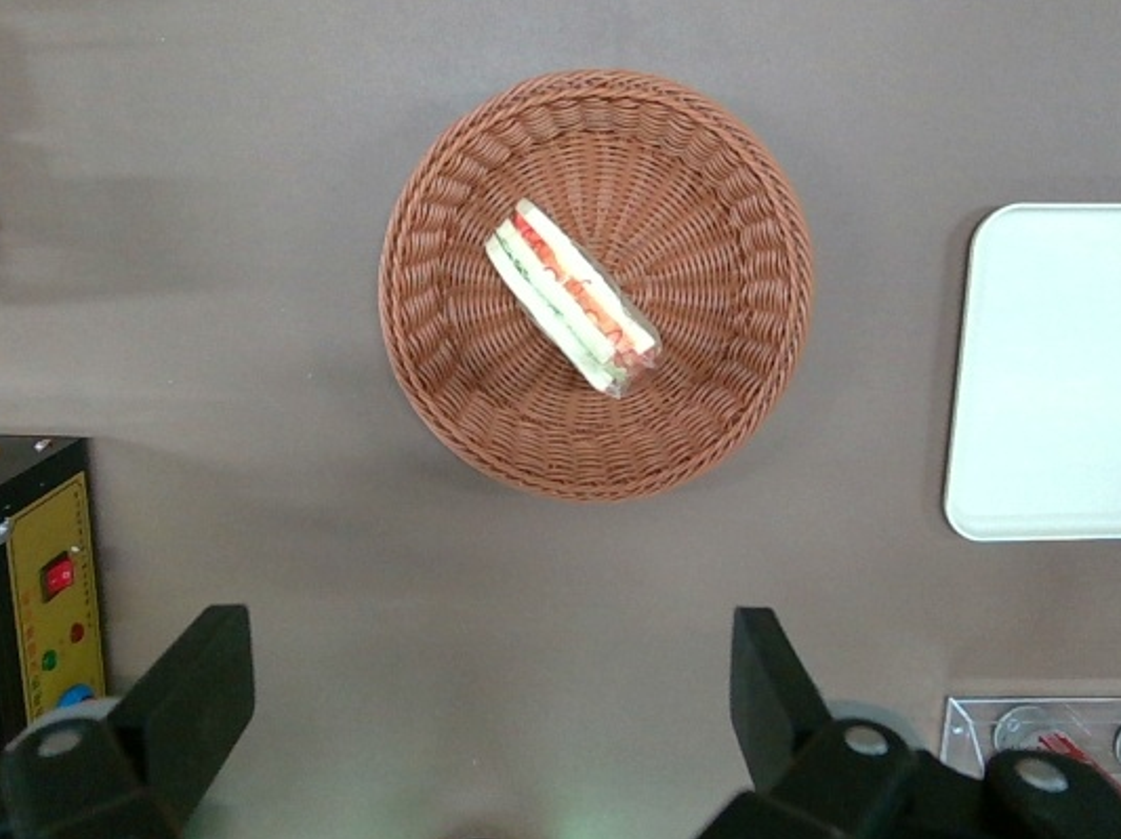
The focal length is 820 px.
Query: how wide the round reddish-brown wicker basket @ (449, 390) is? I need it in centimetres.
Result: 29.3 cm.
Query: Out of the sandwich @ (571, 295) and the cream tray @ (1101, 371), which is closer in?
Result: The sandwich.
